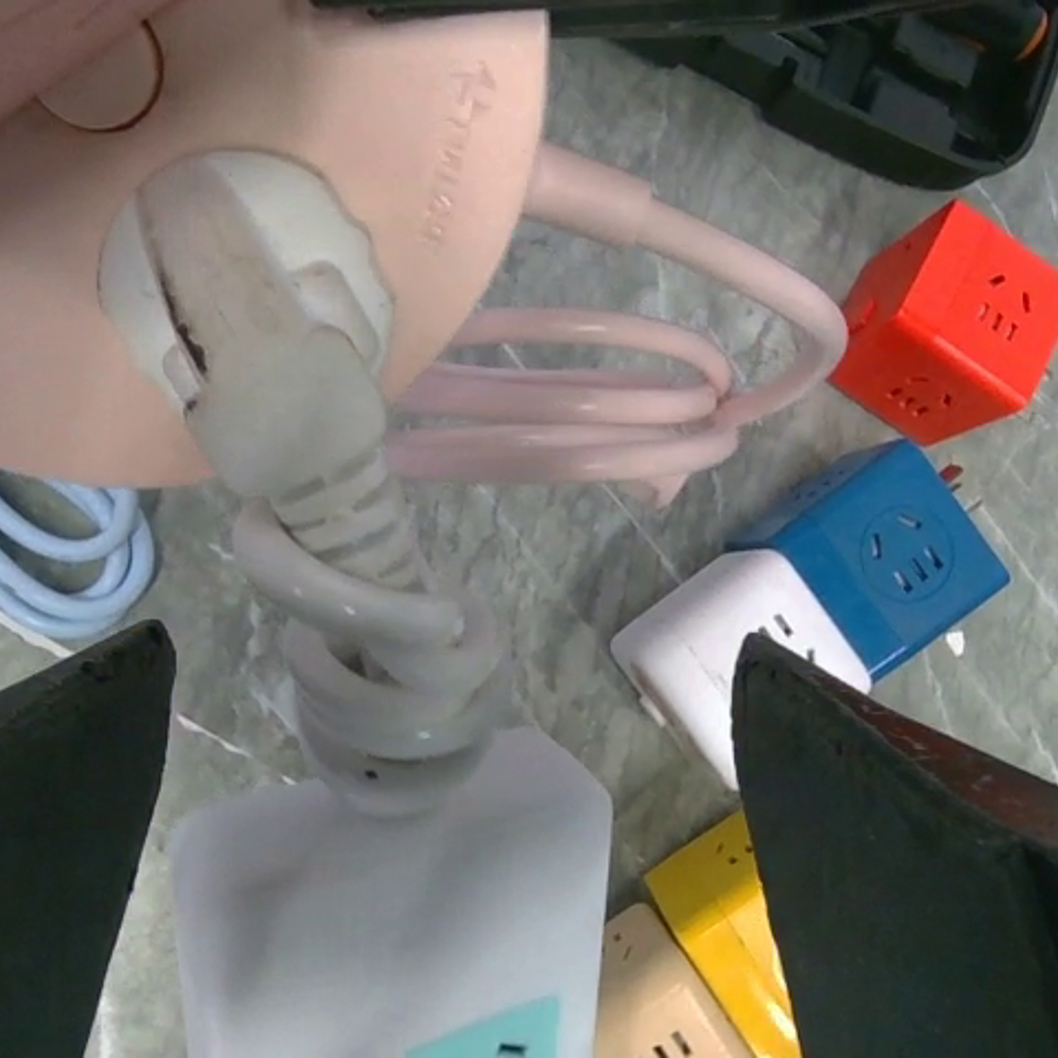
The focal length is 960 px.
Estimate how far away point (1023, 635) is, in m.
0.387
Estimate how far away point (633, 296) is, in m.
0.373
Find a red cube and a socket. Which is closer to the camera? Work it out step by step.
Red cube: pixel (957, 307), depth ≈ 33.5 cm
Socket: pixel (660, 1012), depth ≈ 26.9 cm
Depths: 26.9 < 33.5
Answer: socket
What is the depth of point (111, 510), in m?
0.301
